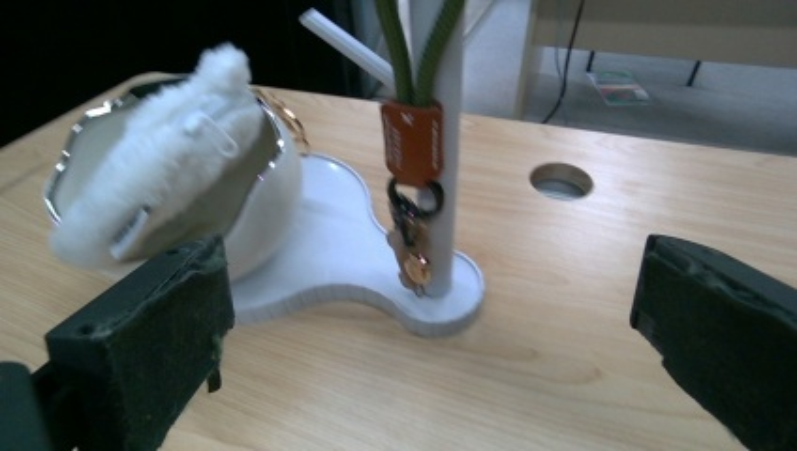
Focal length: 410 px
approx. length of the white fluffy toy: 11.5 centimetres
